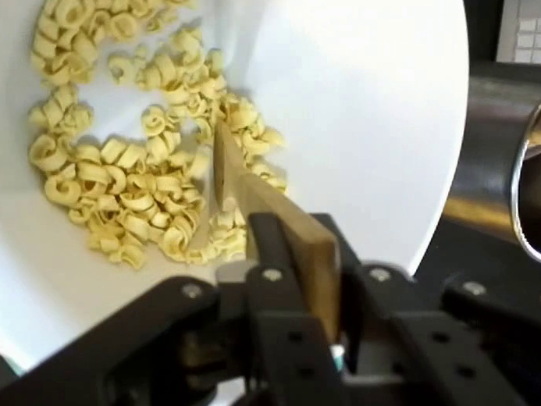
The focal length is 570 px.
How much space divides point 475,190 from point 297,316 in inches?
13.36

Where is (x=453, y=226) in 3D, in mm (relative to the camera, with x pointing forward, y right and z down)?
(633, 189, 25)

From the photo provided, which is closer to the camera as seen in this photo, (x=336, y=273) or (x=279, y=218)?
(x=336, y=273)

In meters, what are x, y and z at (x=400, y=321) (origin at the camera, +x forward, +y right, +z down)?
(0.109, 0.023, 0.022)

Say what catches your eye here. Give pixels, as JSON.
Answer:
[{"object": "white bowl", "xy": [354, 90]}, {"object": "wooden utensil", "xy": [272, 201]}]

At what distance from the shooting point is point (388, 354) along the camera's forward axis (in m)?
0.110

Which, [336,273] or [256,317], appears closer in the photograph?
[256,317]

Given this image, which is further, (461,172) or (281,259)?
(461,172)

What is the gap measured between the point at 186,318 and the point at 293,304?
2.2cm

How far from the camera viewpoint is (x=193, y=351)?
120mm

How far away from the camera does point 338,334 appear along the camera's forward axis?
14.2cm

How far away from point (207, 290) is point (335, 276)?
3.5 centimetres

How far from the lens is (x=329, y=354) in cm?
9.7

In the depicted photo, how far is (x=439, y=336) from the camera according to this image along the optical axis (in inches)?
4.10

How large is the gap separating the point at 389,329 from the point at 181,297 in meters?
0.041

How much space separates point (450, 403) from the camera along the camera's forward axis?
0.284ft

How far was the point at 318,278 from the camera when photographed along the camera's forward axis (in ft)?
0.472

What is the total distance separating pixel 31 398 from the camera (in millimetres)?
86
